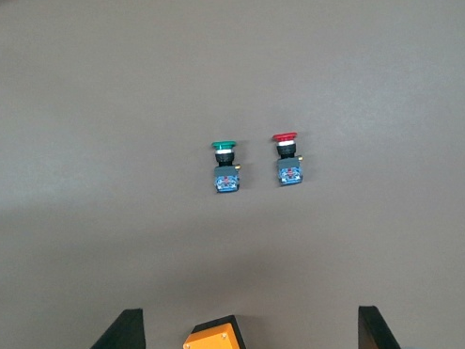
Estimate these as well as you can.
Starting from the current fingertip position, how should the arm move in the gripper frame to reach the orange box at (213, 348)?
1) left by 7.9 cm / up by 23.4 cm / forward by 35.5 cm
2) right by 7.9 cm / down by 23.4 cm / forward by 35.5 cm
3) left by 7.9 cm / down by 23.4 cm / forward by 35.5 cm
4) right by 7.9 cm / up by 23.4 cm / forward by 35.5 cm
3)

